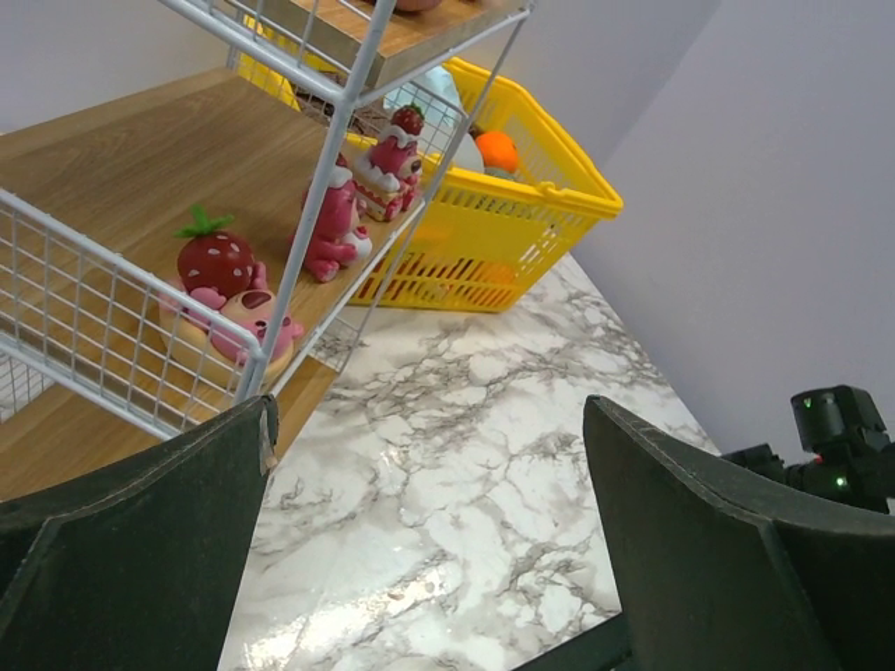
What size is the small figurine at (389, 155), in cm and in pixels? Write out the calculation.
Actual size ≈ 7.2 cm
Edges: (377, 218), (399, 110)
Size in the image = √((399 - 377)² + (218 - 110)²) = 110 px
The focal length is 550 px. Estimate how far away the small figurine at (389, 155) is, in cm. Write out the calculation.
Distance = focal length × actual size / size in the image = 550 × 7.2 / 110 = 36.0 cm
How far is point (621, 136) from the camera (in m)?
1.07
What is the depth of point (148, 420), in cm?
22.8
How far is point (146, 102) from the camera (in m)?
0.36
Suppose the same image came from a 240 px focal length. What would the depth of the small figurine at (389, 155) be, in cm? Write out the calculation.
Distance = focal length × actual size / size in the image = 240 × 7.2 / 110 = 15.7 cm
